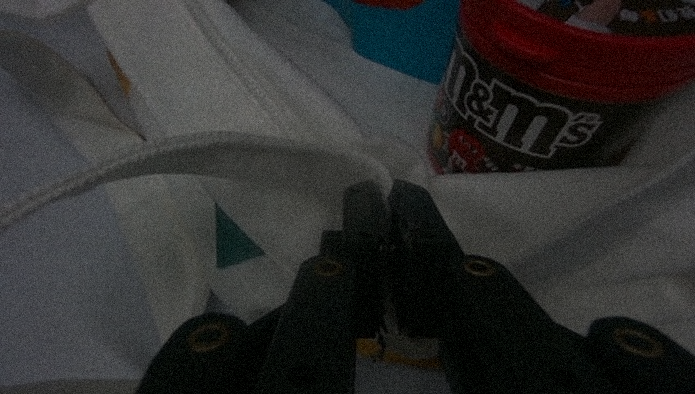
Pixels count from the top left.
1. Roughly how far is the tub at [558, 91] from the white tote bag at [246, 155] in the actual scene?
approx. 8 centimetres
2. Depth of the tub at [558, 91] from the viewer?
approx. 8 centimetres
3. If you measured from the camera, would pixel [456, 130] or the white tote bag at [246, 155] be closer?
the white tote bag at [246, 155]
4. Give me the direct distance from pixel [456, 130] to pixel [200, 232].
approx. 9 centimetres
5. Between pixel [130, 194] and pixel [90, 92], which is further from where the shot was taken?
pixel [90, 92]
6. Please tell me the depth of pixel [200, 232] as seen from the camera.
approx. 11 centimetres
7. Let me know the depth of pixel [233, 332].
approx. 6 centimetres
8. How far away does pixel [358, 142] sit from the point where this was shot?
approx. 10 centimetres
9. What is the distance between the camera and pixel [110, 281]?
approx. 13 centimetres
